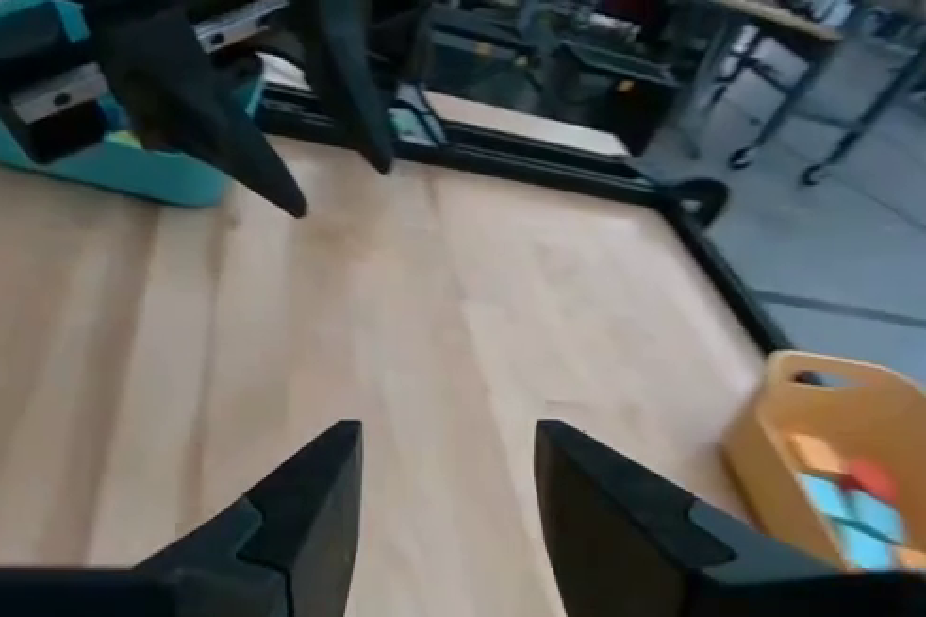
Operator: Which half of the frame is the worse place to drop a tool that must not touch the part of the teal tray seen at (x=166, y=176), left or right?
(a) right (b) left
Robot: (b)
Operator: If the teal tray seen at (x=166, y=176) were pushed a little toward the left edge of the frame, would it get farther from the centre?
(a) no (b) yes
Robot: (b)
